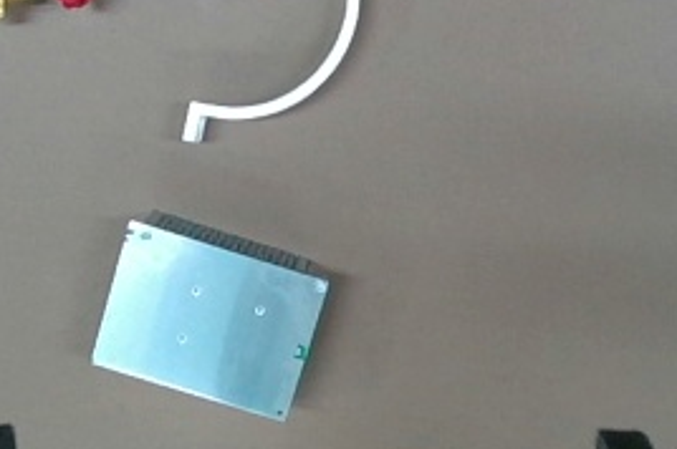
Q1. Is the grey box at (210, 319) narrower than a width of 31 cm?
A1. Yes.

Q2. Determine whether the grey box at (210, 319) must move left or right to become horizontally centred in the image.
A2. Right.

